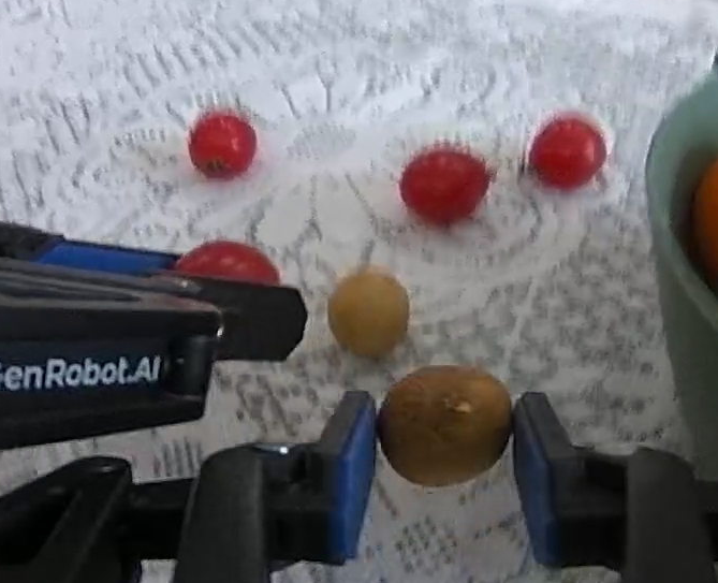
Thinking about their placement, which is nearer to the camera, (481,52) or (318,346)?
(318,346)

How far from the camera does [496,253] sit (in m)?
0.288

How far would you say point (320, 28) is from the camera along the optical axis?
0.483 metres

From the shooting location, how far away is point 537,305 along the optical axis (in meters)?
0.264

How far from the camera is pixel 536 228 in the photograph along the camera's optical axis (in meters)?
0.297

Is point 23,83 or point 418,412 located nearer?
point 418,412

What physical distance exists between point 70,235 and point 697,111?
0.247 metres

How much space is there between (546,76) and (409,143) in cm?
10.0

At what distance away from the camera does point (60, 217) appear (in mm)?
335

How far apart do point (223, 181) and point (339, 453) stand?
0.249 metres

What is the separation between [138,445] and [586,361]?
0.138 metres

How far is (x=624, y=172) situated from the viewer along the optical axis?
0.324 metres

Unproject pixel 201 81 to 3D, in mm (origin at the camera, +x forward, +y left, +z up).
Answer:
(432, 89, 115)

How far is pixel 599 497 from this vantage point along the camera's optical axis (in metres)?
0.100

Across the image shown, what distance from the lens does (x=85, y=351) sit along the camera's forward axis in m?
0.106

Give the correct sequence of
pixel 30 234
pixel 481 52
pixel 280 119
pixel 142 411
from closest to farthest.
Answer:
pixel 142 411, pixel 30 234, pixel 280 119, pixel 481 52

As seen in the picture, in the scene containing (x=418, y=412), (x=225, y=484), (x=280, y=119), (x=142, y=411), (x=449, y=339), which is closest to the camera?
(x=225, y=484)

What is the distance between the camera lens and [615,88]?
38.7 cm

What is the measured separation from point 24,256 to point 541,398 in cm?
11.9

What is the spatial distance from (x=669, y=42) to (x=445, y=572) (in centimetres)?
36.2

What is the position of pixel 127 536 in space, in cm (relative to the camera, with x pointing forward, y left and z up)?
(8.9, 2.7, -2.9)

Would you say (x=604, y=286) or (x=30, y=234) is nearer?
(x=30, y=234)

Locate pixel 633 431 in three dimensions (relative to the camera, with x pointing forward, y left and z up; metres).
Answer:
(0.217, -0.077, -0.041)
